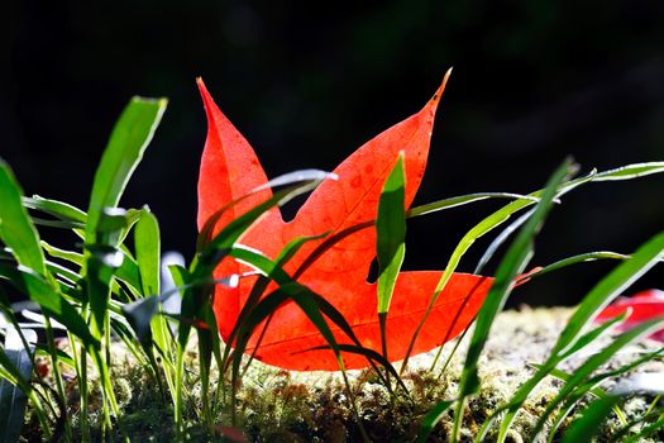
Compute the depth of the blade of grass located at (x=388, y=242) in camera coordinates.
0.287 m.
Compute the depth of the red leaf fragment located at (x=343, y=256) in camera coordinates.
0.307 m.
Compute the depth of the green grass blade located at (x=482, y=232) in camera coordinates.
0.316 m.
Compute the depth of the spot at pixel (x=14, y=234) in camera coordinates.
0.275 m.
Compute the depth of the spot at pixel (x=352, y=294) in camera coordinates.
0.311 m.
